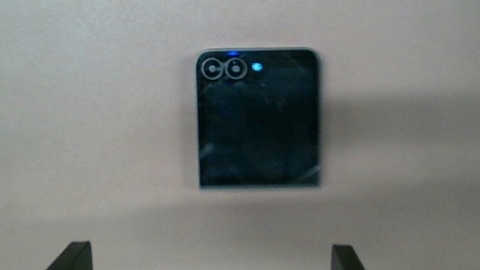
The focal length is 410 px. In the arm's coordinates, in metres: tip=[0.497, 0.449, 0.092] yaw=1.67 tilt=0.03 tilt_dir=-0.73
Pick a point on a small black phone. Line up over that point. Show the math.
Small black phone: at (256, 94)
Where the gripper would land: (226, 188)
Offset right in the picture ≈ 0.019 m
Offset up in the picture ≈ 0.057 m
Picture right, in the arm's axes = (cos(yaw), sin(yaw)) = (cos(1.67), sin(1.67)) = (-0.099, 0.995)
Picture up, in the arm's axes = (-sin(yaw), cos(yaw)) = (-0.995, -0.099)
Move = offset right * picture right + offset up * picture up = 0.019 * (-0.099, 0.995) + 0.057 * (-0.995, -0.099) = (-0.059, 0.013) m
New position = tip + move = (0.497, 0.449) + (-0.059, 0.013) = (0.438, 0.462) m
Distance to move = sqrt((-0.059)^2 + 0.013^2) = 0.060 m
Lined up to begin with (within 0.02 m)? 0.060 >= 0.02, so no
